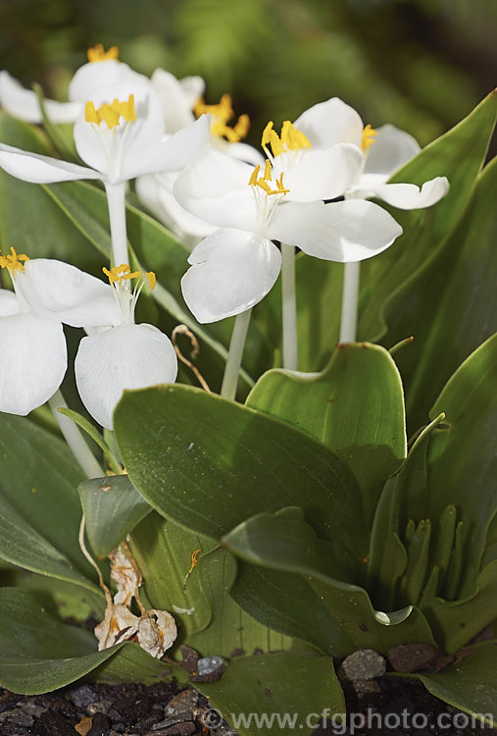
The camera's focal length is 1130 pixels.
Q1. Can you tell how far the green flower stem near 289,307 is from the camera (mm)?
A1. Maybe 197 mm.

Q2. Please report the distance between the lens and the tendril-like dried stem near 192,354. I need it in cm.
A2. I'd estimate 21.0 cm.

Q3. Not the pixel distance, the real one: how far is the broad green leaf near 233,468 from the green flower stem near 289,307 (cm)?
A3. I get 3.5 cm.

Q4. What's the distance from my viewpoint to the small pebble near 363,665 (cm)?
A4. I'd say 19.8 cm.

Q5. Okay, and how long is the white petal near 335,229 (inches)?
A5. Best guess, 0.8 in.

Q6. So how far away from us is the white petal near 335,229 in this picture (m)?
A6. Approximately 0.184 m.

